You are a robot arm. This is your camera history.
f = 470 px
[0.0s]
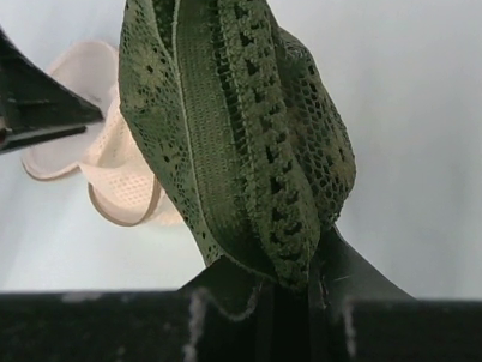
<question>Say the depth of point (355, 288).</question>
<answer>about 3.1 inches</answer>
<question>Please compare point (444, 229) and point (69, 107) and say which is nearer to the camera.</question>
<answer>point (444, 229)</answer>
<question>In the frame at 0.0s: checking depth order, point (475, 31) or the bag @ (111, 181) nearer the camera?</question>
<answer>point (475, 31)</answer>
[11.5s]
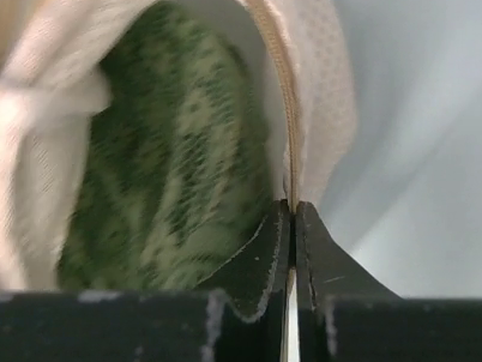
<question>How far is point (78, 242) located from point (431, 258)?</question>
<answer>about 5.7 inches</answer>
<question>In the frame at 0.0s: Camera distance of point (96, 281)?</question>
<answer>about 17.1 inches</answer>
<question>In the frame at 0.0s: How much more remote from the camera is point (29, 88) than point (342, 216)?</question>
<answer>about 2.5 inches</answer>
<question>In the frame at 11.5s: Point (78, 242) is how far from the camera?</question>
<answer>about 7.7 inches</answer>
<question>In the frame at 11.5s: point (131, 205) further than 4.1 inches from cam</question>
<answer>yes</answer>
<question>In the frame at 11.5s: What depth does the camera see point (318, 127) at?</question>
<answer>about 5.9 inches</answer>
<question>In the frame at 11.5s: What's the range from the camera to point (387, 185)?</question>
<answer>about 7.6 inches</answer>
